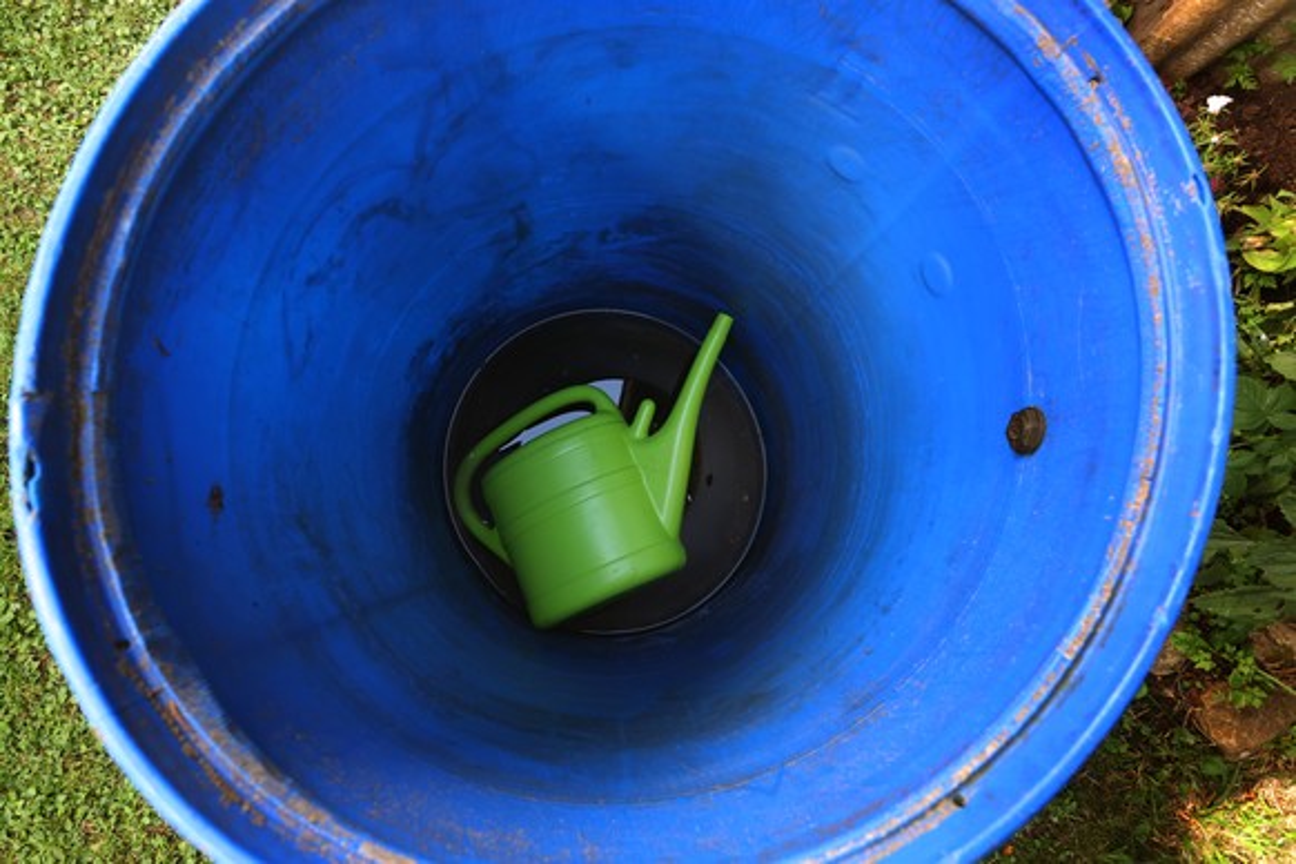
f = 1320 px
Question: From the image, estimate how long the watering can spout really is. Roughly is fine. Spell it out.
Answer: twenty-nine centimetres

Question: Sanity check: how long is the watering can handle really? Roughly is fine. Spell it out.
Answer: twenty-six centimetres

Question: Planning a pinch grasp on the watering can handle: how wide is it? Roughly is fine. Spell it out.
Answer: three centimetres

